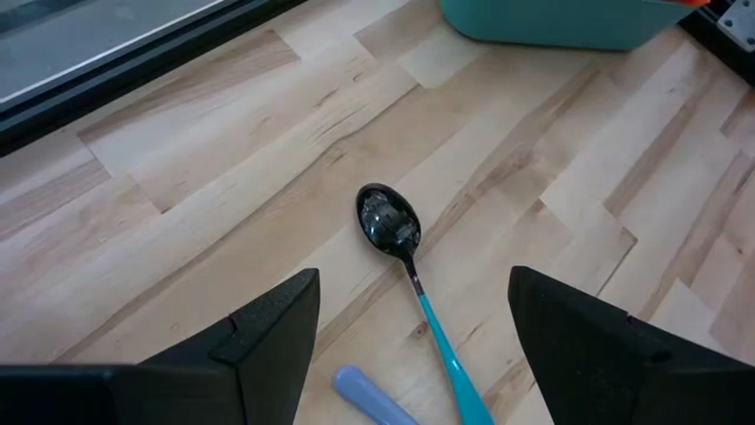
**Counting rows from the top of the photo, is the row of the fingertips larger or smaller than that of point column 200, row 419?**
Smaller

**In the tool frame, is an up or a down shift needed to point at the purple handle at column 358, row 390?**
Down

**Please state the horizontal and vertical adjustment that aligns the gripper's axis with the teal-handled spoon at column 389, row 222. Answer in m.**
0.004 metres to the left and 0.044 metres down

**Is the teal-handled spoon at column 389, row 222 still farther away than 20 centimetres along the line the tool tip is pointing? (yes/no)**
No

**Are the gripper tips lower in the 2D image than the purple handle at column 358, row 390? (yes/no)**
No

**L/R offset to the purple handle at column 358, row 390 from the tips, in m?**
0.025 metres to the left

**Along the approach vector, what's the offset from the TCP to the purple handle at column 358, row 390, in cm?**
About 9.4 centimetres

